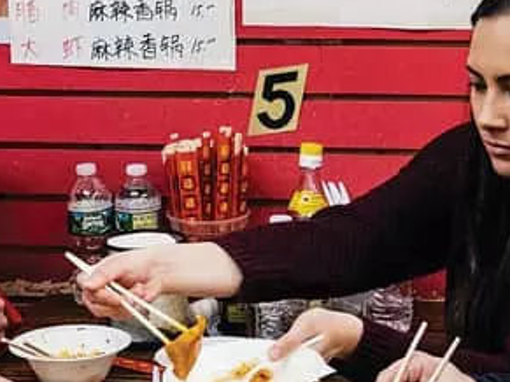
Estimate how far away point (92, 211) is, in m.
2.90
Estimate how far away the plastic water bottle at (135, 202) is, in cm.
284.4
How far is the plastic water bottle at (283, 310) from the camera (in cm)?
257.2
